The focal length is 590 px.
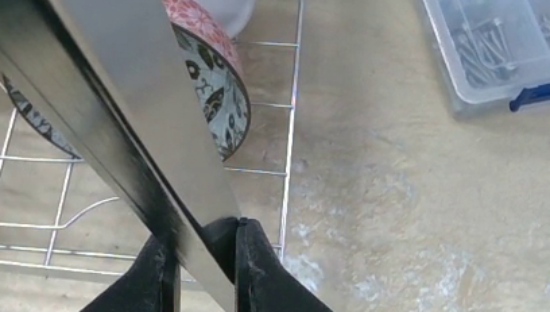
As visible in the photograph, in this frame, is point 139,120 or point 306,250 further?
point 306,250

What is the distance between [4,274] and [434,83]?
11.21 inches

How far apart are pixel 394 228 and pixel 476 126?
0.080 m

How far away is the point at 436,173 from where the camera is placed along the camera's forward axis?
0.348 meters

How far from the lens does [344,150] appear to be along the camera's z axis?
35.5 centimetres

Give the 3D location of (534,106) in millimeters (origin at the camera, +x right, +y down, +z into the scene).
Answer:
(151, -29, 362)

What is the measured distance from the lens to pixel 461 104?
338 mm

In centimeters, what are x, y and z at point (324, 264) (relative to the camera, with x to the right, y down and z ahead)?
(2.6, 6.0, 33.0)

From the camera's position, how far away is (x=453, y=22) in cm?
34.5

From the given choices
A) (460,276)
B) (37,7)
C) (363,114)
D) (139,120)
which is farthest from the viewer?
(363,114)

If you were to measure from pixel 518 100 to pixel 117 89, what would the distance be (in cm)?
29.4

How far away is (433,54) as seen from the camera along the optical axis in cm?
37.7

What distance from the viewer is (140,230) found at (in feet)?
1.119

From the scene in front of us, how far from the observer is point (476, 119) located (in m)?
0.360

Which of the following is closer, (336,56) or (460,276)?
(460,276)

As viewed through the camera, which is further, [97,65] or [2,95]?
[2,95]

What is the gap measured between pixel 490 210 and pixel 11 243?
28.0cm

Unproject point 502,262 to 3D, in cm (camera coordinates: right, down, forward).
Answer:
(12.1, 5.8, 32.8)

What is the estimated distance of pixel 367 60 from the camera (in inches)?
14.87

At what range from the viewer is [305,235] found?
13.25 inches

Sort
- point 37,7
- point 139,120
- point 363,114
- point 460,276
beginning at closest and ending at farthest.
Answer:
point 37,7, point 139,120, point 460,276, point 363,114

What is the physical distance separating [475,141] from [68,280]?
25.1 cm

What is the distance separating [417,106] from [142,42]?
306mm
